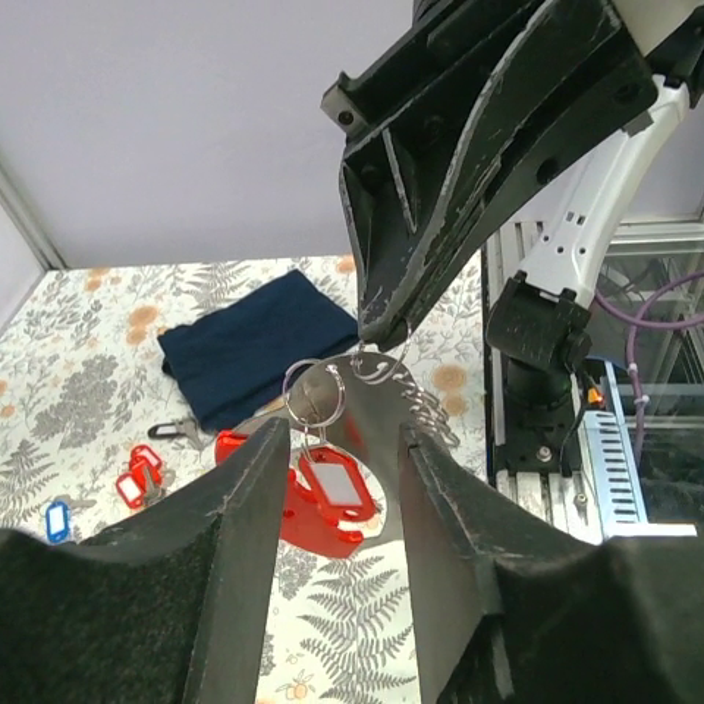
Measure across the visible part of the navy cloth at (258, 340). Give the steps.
Real size ≈ 21.5 cm
Edge pixels: (182, 391), (326, 297)
Apparent size = √((326 − 182)² + (391 − 297)²) = 172 px
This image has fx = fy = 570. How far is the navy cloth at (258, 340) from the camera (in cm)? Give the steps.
Depth = focal length × real size ÷ apparent size = 570 × 21.5 ÷ 172 = 71.2 cm
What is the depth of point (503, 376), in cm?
62.9
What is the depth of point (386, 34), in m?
0.663
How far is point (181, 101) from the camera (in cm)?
75.4
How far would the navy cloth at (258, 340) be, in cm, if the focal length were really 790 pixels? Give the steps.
Depth = focal length × real size ÷ apparent size = 790 × 21.5 ÷ 172 = 98.8 cm
